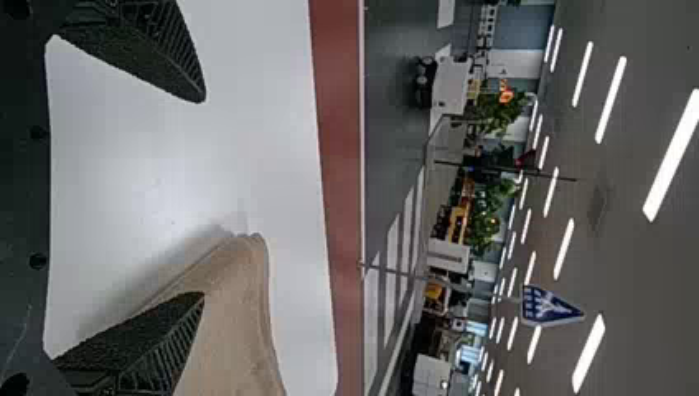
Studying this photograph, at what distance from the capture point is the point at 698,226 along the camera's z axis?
9.210 ft

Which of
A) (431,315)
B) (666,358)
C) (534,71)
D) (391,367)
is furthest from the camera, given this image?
(534,71)

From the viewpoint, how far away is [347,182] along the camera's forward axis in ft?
10.232

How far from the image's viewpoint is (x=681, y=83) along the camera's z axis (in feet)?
11.164

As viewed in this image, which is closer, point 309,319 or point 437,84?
point 309,319

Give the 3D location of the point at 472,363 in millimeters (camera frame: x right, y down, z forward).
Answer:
(3363, 4590, 9735)

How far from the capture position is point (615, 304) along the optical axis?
399.3 centimetres

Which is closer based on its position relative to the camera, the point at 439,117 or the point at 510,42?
the point at 439,117

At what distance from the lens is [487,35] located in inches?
491.78

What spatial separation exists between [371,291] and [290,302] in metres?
3.957

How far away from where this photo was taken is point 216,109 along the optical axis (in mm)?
329

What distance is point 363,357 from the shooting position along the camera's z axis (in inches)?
176.78

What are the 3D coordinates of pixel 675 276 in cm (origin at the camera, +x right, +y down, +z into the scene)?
(275.4, 67.6, 299.3)

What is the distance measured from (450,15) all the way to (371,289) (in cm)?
545.8

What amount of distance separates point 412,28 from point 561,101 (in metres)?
6.052

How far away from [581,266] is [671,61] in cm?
292.2

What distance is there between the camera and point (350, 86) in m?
2.863

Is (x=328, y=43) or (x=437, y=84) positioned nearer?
(x=328, y=43)

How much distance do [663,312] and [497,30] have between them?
39.499ft

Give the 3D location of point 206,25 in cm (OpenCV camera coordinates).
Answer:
(-12.1, -14.5, 30.1)

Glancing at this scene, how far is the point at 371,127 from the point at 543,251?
5.975 m

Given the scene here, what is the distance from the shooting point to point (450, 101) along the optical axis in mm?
4766

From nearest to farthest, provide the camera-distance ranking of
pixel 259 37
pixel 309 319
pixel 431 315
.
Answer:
pixel 259 37 < pixel 309 319 < pixel 431 315
